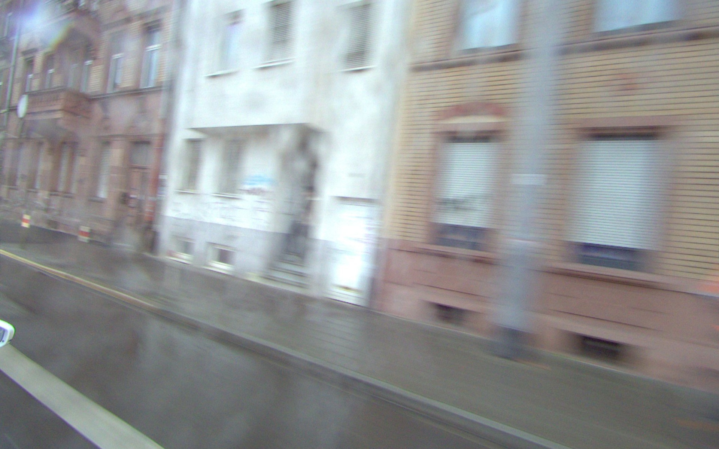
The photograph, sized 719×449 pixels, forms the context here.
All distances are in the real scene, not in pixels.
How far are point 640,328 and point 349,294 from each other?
4802 mm

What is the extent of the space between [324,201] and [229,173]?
11.0 ft

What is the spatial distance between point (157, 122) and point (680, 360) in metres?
13.1

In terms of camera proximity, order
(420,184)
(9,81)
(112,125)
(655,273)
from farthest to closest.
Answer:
(9,81) → (112,125) → (420,184) → (655,273)

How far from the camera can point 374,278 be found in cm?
720

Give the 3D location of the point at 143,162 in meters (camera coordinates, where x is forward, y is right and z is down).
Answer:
(12.07, -7.10, -2.28)

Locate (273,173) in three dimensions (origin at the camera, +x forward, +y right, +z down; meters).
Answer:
(8.67, -2.05, -1.39)

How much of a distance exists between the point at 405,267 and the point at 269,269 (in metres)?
3.53

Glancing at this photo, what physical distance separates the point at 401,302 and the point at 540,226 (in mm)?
2788

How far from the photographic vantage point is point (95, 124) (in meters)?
13.1

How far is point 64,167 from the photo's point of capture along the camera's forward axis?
1467cm

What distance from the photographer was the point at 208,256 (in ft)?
31.8

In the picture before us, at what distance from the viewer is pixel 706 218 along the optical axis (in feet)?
15.8

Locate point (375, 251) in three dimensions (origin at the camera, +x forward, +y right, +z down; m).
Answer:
(7.22, 0.28, 0.32)

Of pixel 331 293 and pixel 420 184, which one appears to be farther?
pixel 331 293

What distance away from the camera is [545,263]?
569cm

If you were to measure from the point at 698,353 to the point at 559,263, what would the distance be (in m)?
1.89

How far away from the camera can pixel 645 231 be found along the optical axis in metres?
5.27

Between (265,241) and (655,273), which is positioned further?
(265,241)

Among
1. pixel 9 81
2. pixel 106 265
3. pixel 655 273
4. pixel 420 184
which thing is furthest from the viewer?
pixel 9 81

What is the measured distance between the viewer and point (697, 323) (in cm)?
479

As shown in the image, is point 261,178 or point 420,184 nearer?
point 420,184

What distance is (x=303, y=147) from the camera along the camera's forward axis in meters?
9.35
